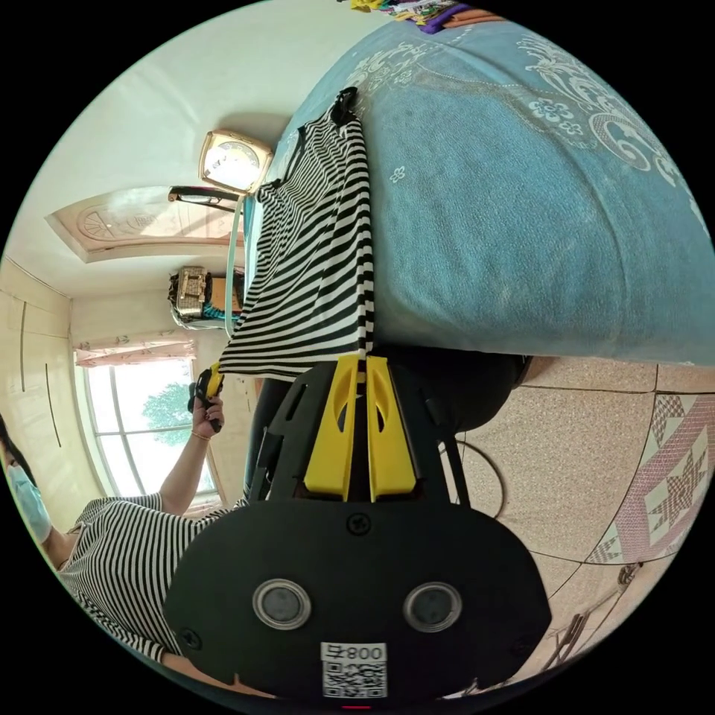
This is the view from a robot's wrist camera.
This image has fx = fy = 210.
point (308, 202) or point (459, 287) farther away ... Point (308, 202)
straight-line distance point (405, 220) to point (178, 390) ... 390.5 cm
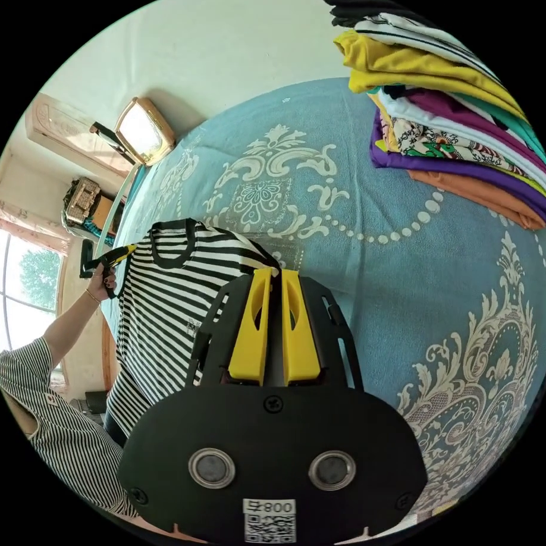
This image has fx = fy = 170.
point (180, 166) or point (388, 199) farther away ... Point (180, 166)
straight-line distance point (180, 166) to point (267, 227) ... 54.5 cm
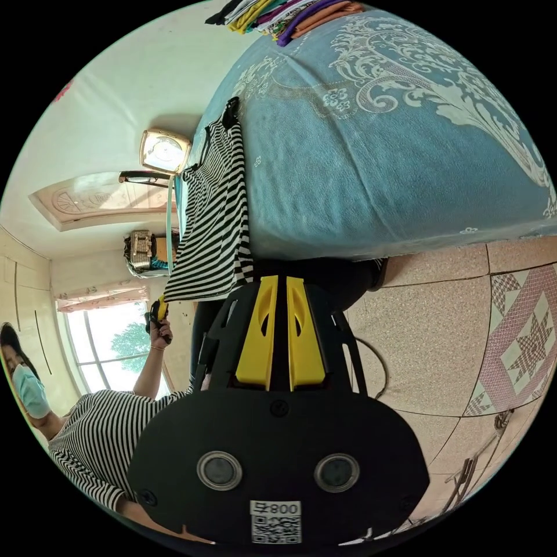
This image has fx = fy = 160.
point (407, 395) or point (237, 203) farther away ... Point (407, 395)
straight-line distance point (237, 203) to point (262, 215) ... 9.2 cm
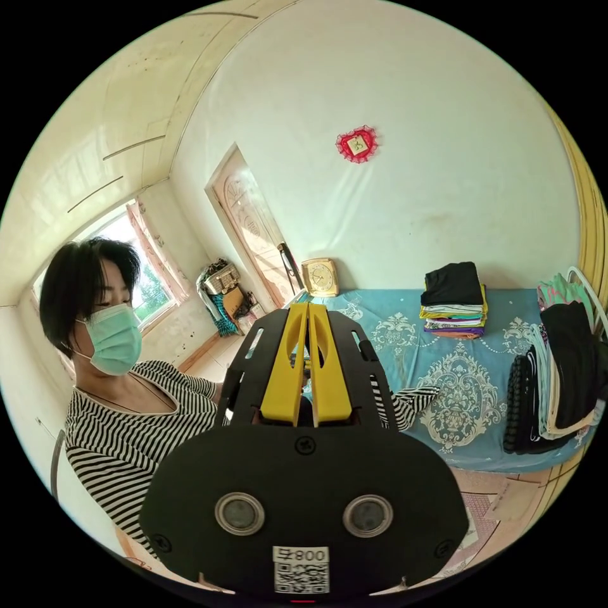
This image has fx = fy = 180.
point (337, 304) or point (244, 271) farther away ... Point (244, 271)
straight-line distance point (274, 281) to point (307, 268) ... 95.9 cm
